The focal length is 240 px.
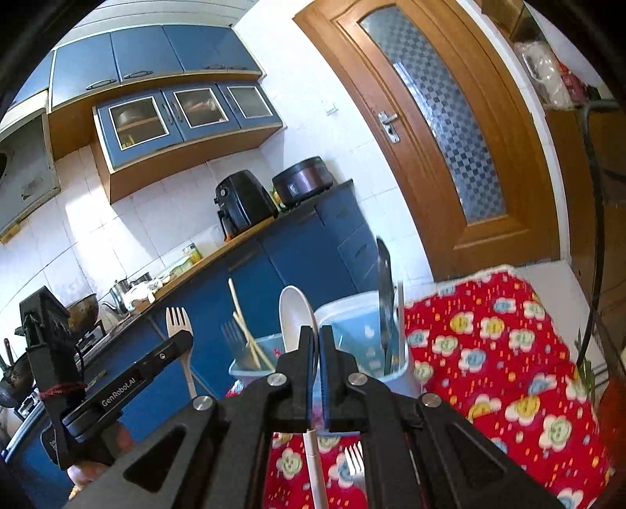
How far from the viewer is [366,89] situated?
97.2 cm

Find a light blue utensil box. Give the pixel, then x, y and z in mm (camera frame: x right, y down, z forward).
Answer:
(352, 325), at (40, 55, 241)

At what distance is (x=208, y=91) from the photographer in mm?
955

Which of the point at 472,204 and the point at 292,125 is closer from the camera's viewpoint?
the point at 472,204

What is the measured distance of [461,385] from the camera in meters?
0.225

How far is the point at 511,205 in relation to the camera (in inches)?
35.15

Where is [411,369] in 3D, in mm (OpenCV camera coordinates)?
(90, 90, 196)

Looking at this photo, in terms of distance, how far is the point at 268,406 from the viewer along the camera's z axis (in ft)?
0.218

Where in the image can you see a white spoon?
(295, 319)

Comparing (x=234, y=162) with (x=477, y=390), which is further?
(x=234, y=162)

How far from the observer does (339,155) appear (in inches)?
51.61

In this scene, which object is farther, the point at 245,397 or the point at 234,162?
the point at 234,162

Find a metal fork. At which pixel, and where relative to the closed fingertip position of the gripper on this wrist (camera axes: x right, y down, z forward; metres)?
(354, 458), offset (0.043, 0.168, 0.072)

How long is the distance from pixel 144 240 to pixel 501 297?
1320mm

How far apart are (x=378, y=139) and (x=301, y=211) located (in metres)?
0.599

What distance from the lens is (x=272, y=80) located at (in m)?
1.198

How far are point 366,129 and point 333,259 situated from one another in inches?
29.56

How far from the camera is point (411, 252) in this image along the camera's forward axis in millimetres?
1401

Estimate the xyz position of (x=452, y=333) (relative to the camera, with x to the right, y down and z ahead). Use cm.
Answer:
(20.5, 9.1, 30.5)

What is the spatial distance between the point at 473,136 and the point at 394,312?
117.9 centimetres
